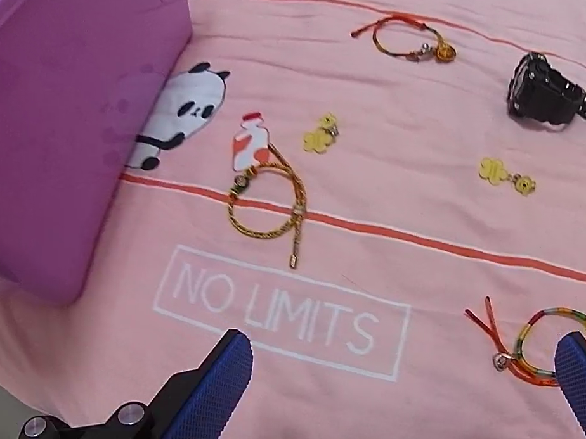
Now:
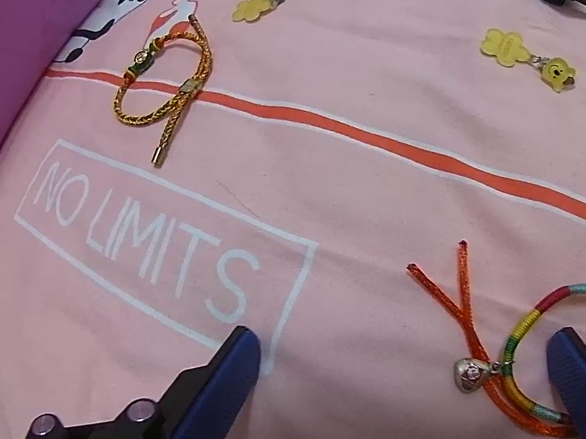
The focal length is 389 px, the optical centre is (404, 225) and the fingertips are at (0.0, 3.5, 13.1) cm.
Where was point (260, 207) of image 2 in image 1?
[372, 288]
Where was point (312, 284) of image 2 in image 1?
[412, 327]
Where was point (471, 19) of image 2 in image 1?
[470, 150]
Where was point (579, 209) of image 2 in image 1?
[545, 267]
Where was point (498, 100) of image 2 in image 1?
[493, 209]
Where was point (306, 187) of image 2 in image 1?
[397, 274]
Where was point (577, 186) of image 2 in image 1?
[542, 254]
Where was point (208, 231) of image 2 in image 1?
[344, 305]
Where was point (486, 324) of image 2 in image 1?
[505, 334]
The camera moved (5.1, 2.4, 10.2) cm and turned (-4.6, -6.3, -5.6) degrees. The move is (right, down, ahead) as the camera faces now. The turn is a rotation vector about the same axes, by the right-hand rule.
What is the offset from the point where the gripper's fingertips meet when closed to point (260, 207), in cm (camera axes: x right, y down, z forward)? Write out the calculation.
Same point in image 1: (372, 288)
Lens distortion: small
Without the rotation = (372, 288) rotated by (4.6, 6.3, 5.6) degrees = (411, 255)
Shift in x = 411 - 260 = 151 px
Pixels from centre = 411 - 404 = 7 px
Depth = (focal length * move right - pixels from centre * move ahead) / shift = (389 * 5.1 - 7 * 10.2) / 151 = (1983.9 - 71.4) / 151 = 1912.5 / 151 = 12.7 cm
Right of the camera: about -4.9 cm
Down from the camera: about -0.6 cm
Offset = (right, down, depth) - fingertips = (-4.9, -0.6, 12.7) - (0.0, 3.5, 13.1) = (-4.9, -4.1, -0.4) cm
Between the fingers? no
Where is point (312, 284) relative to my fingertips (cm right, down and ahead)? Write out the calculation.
Same point in image 1: (412, 327)
Lens distortion: small
Without the rotation = (412, 327) rotated by (4.6, 6.3, 5.6) degrees = (446, 297)
Shift in x = 446 - 312 = 134 px
Pixels from centre = 446 - 404 = 42 px
Depth = (focal length * move right - pixels from centre * move ahead) / shift = (389 * 5.1 - 42 * 10.2) / 134 = (1983.9 - 428.4) / 134 = 1555.5 / 134 = 11.6 cm
Right of the camera = (x - centre x) * depth / focal length = (312 - 404) * 11.6 / 389 = -2.7 cm
Down from the camera = (y - centre y) * depth / focal length = (284 - 225) * 11.6 / 389 = 1.8 cm
Offset = (right, down, depth) - fingertips = (-2.7, 1.8, 11.6) - (0.0, 3.5, 13.1) = (-2.7, -1.7, -1.5) cm
Between the fingers? no
